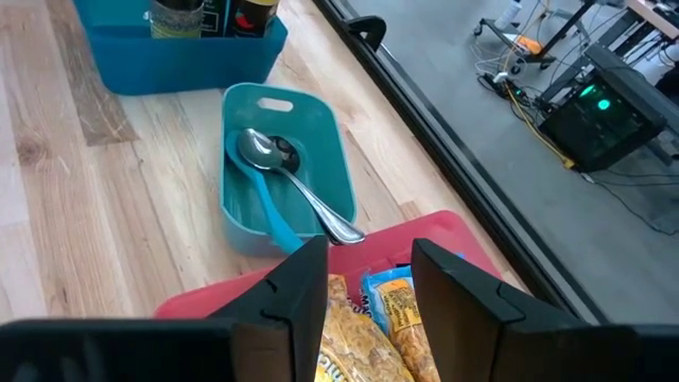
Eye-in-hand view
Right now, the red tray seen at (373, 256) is 17.7 cm from the gripper tips.
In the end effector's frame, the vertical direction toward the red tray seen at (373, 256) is down.
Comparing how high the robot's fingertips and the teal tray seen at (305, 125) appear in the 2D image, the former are lower.
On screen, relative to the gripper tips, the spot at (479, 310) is lower.
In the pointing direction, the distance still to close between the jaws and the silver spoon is 22.6 cm.
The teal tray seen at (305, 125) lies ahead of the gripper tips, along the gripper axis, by 26.2 cm.
